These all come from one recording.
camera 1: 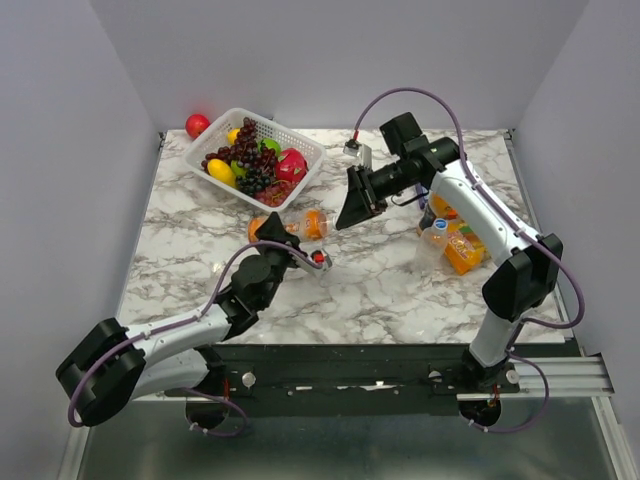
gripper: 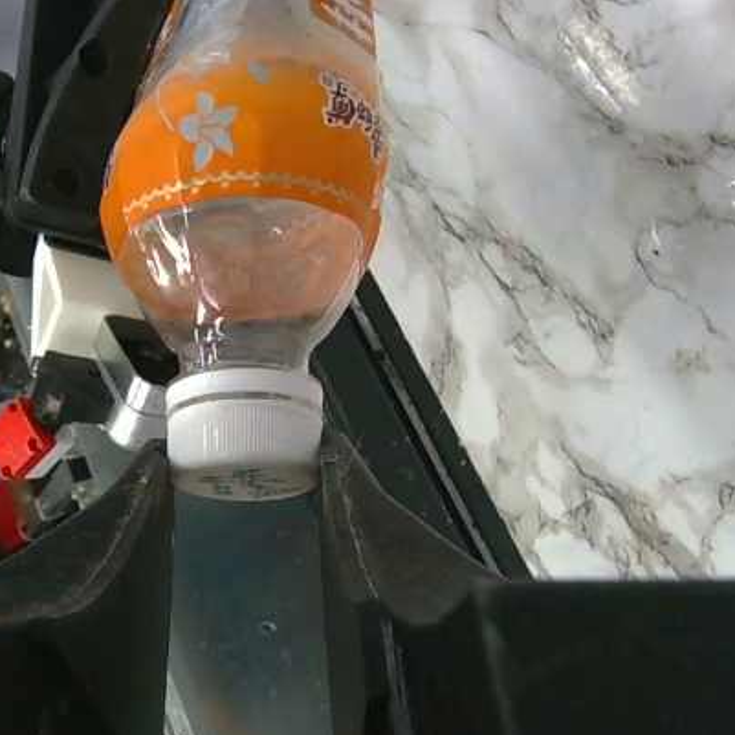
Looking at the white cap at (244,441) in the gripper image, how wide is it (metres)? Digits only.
0.028
